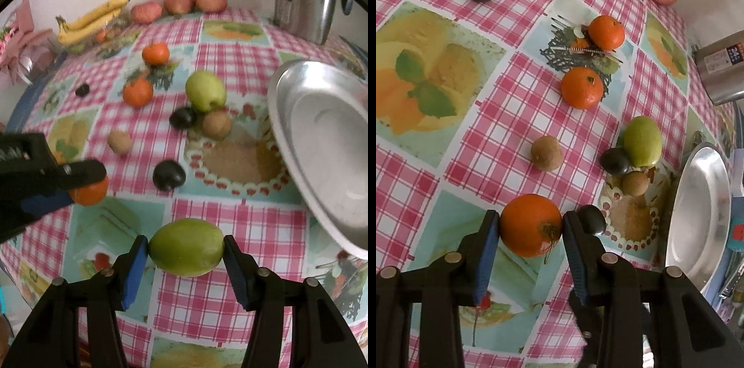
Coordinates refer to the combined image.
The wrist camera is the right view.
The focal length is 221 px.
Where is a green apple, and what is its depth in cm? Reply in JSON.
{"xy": [642, 141], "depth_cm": 18.0}
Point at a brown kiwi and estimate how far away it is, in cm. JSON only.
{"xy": [546, 153], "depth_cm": 15.6}
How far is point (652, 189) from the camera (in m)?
0.221
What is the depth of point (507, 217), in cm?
11.2
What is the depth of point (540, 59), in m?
0.185
